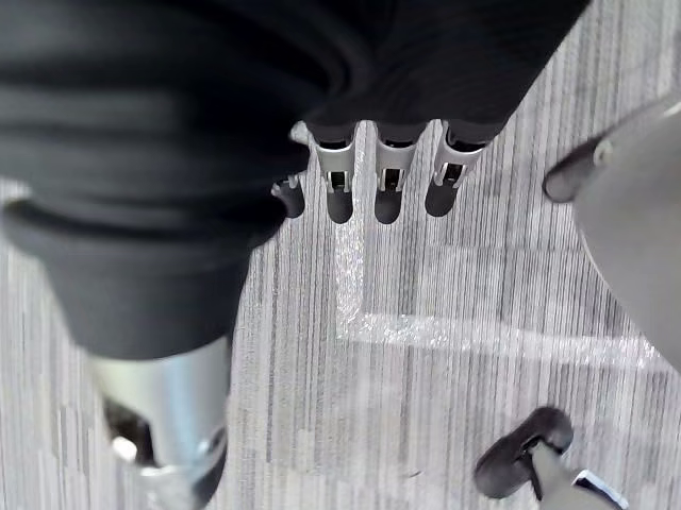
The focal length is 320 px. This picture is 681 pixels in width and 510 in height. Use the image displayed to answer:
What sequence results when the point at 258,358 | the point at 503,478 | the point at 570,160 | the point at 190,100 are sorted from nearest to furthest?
the point at 190,100 < the point at 503,478 < the point at 570,160 < the point at 258,358

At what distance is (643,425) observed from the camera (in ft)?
1.57

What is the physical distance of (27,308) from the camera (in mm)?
866

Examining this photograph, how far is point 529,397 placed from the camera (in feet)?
1.72

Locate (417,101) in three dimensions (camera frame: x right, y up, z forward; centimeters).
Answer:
(2.2, 4.4, 8.4)

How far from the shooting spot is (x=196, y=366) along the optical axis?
0.214 feet

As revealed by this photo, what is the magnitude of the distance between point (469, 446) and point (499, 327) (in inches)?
8.38

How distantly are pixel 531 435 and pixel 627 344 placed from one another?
8.94 inches

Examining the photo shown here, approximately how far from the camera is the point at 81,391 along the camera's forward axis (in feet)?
2.67

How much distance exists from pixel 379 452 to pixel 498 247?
42.6 centimetres

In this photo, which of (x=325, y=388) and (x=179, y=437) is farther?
(x=325, y=388)

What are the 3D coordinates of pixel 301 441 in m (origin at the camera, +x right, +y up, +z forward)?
(-0.060, -0.348, 0.642)

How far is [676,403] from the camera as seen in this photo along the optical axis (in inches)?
18.40

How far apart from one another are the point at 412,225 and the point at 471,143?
0.47 metres

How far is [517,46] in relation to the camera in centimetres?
7.0

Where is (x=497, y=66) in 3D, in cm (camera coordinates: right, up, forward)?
(3.8, 4.6, 7.4)

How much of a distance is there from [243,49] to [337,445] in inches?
26.97

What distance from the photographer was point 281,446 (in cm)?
65.6

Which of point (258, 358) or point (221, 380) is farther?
point (258, 358)

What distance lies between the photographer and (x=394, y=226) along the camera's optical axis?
0.58 meters

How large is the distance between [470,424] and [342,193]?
0.55 m

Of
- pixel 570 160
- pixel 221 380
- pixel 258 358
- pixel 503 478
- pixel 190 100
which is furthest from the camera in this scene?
pixel 258 358
